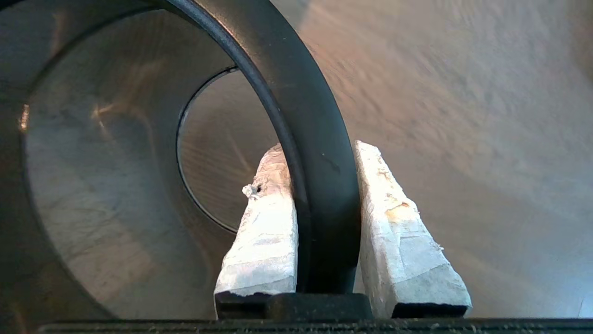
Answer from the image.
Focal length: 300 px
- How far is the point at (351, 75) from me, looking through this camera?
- 51.8cm
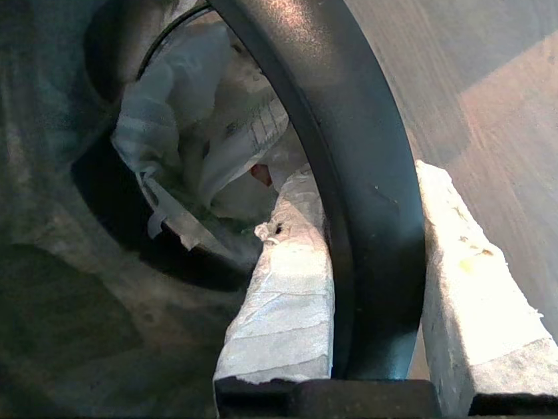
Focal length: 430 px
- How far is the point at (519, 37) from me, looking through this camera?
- 68.1cm
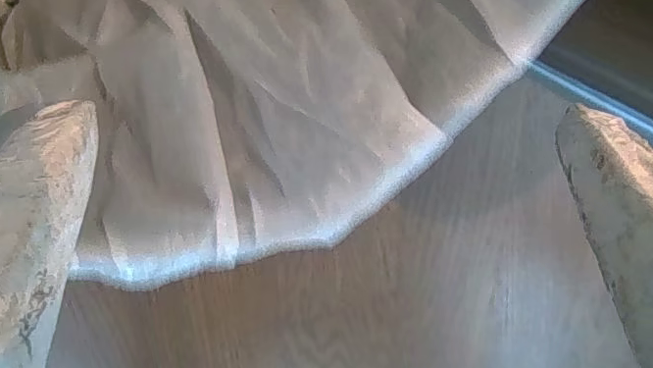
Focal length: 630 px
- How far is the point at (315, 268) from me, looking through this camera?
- 61.4cm
